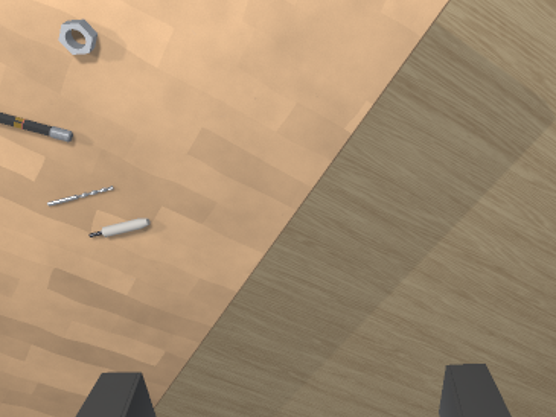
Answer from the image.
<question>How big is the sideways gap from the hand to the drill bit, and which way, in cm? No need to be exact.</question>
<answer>Something like 19 cm to the left.</answer>
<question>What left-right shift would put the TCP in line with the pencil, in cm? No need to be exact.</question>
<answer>It's 22 cm to the left.</answer>
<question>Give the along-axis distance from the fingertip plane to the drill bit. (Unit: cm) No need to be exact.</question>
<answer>26 cm.</answer>
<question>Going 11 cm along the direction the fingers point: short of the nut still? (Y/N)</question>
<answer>Y</answer>
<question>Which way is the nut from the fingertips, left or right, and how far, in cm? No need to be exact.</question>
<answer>Estimate: 16 cm to the left.</answer>
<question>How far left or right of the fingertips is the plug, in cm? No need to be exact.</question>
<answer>Just about 16 cm to the left.</answer>
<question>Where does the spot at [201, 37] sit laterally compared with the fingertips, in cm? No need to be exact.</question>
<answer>Looks like 7 cm to the left.</answer>
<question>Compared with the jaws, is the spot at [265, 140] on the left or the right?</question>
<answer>Easy: left.</answer>
